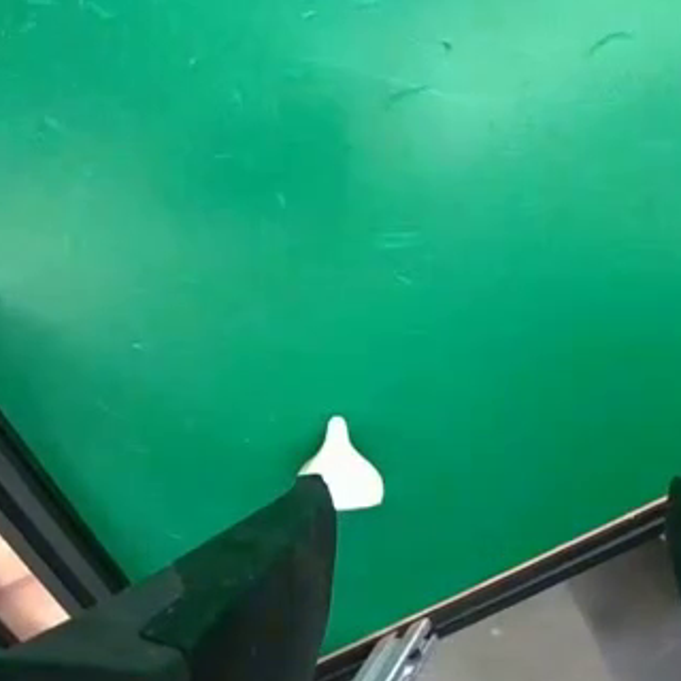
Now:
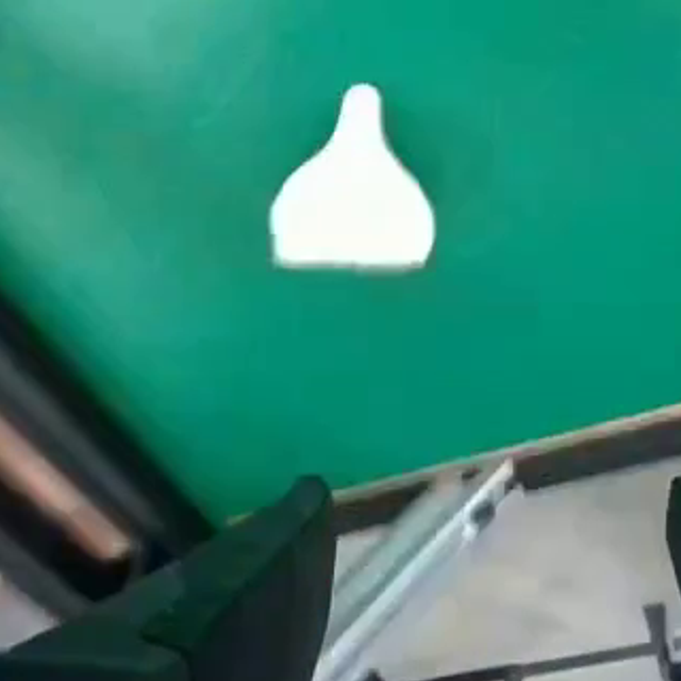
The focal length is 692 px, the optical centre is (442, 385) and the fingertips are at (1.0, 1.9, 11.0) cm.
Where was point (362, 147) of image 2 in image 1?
[340, 448]
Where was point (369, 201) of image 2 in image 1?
[347, 476]
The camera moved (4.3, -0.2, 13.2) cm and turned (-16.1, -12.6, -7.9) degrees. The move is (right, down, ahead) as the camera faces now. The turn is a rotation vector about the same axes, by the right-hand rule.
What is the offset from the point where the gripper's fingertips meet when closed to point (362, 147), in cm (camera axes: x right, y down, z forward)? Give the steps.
In image 1: (340, 448)
Lens distortion: small
Corrected for the turn = (340, 448) rotated by (16.1, 12.6, 7.9) degrees = (499, 248)
Parallax in x = 499 − 362 = 137 px
Pixels from centre = 499 − 442 = 57 px
Depth = (focal length × move right − pixels from centre × move ahead) / parallax = (692 × 4.3 − 57 × 13.2) / 137 = (2975.6 − 752.4) / 137 = 2223.2 / 137 = 16.2 cm
Right of the camera = (x − centre x) × depth / focal length = (362 − 442) × 16.2 / 692 = -1.9 cm
Down from the camera = (y − centre y) × depth / focal length = (147 − 385) × 16.2 / 692 = -5.6 cm
Offset = (right, down, depth) − fingertips = (-1.9, -5.6, 16.2) − (1.0, 1.9, 11.0) = (-2.9, -7.5, 5.2) cm
Is that point where the fingertips would close? no
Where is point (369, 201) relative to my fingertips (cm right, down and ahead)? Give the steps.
In image 1: (347, 476)
Lens distortion: small
Corrected for the turn = (347, 476) rotated by (16.1, 12.6, 7.9) degrees = (502, 277)
Parallax in x = 502 − 369 = 133 px
Pixels from centre = 502 − 442 = 60 px
Depth = (focal length × move right − pixels from centre × move ahead) / parallax = (692 × 4.3 − 60 × 13.2) / 133 = (2975.6 − 792) / 133 = 2183.6 / 133 = 16.4 cm
Right of the camera = (x − centre x) × depth / focal length = (369 − 442) × 16.4 / 692 = -1.7 cm
Down from the camera = (y − centre y) × depth / focal length = (201 − 385) × 16.4 / 692 = -4.4 cm
Offset = (right, down, depth) − fingertips = (-1.7, -4.4, 16.4) − (1.0, 1.9, 11.0) = (-2.7, -6.3, 5.4) cm
Is that point where the fingertips would close? no
